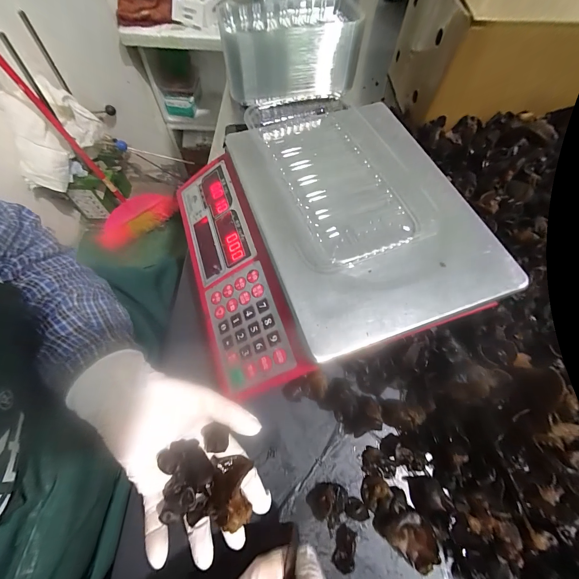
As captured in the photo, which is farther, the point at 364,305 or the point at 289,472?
the point at 289,472

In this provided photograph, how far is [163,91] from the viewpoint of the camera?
3.491 feet

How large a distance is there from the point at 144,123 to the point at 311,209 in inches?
50.54

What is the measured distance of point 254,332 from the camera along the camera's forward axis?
0.272 meters

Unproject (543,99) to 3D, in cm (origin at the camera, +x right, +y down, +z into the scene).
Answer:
(36.5, -27.3, 38.9)

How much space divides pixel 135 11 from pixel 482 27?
1.068m

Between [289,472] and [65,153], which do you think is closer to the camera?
[289,472]

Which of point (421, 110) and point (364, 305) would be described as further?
point (421, 110)

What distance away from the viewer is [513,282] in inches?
9.79

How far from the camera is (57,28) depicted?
89.7 centimetres

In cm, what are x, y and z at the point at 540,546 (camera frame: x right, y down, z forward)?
(21.8, 22.4, 23.5)

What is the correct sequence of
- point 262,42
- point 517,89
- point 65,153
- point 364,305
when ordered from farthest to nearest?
point 65,153
point 262,42
point 517,89
point 364,305

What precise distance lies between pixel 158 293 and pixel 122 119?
3.913 feet

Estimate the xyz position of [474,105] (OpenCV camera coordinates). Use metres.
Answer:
(0.283, -0.281, 0.415)

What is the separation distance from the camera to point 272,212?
28.0 centimetres

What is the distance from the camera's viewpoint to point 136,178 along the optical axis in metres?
1.385

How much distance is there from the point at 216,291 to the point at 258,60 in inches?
16.86

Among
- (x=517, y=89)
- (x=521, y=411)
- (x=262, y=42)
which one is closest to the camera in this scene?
(x=521, y=411)

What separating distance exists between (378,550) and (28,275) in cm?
41.1

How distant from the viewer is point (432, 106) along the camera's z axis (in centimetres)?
43.7

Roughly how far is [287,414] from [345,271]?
16.7 centimetres

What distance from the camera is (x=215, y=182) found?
0.352 m

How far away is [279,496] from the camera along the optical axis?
26.6cm
